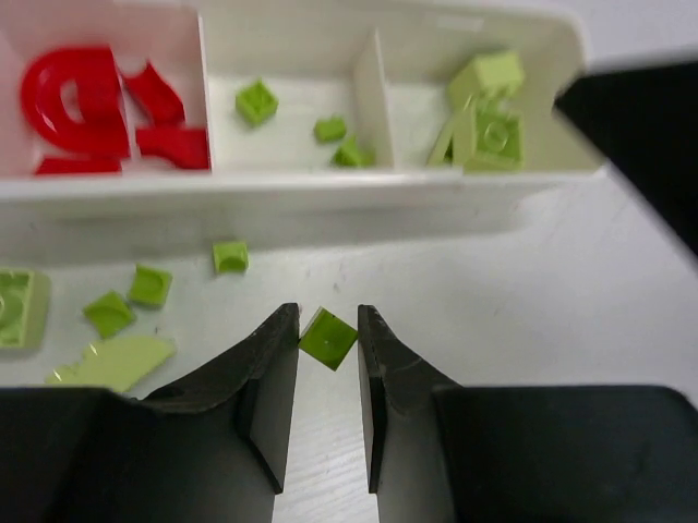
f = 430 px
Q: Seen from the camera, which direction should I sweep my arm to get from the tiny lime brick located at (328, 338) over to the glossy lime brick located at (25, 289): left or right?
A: left
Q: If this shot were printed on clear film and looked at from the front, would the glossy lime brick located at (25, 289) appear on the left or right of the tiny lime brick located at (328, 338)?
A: left
